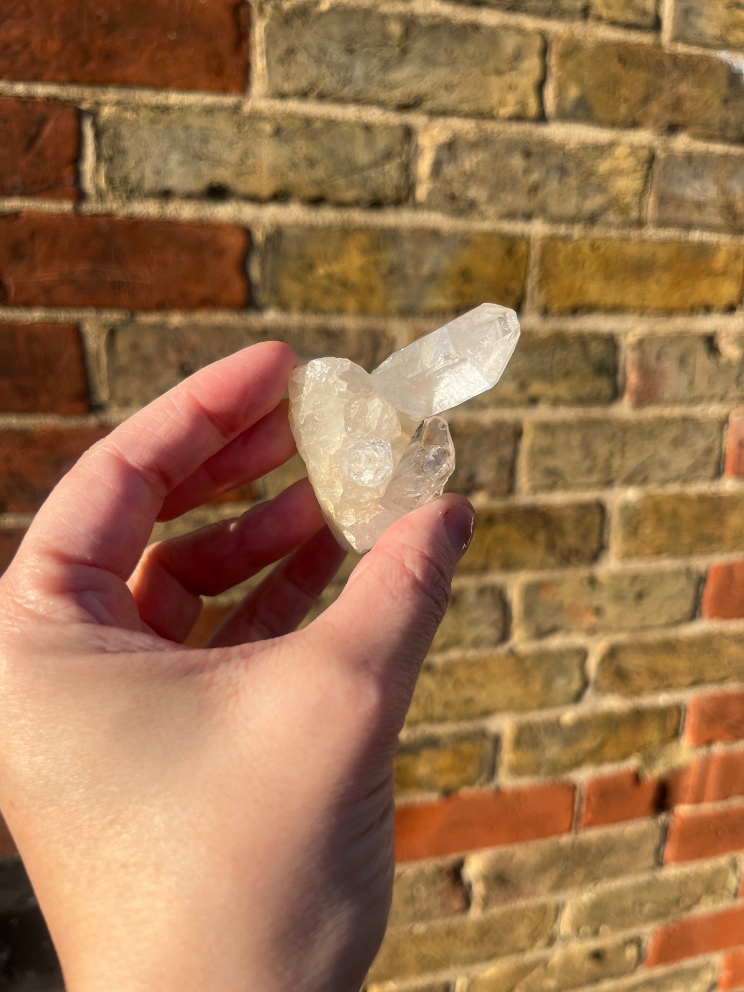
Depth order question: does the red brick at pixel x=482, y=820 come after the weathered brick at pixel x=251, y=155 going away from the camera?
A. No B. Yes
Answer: B
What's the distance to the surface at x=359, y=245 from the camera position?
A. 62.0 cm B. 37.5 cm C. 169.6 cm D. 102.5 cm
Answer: A
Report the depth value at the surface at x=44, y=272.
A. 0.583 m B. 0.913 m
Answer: A
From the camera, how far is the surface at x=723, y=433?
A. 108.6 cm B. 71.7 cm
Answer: B
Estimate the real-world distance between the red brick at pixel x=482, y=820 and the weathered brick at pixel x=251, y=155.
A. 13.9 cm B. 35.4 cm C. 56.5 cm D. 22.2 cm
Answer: C
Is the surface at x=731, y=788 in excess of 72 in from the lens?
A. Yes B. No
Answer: B
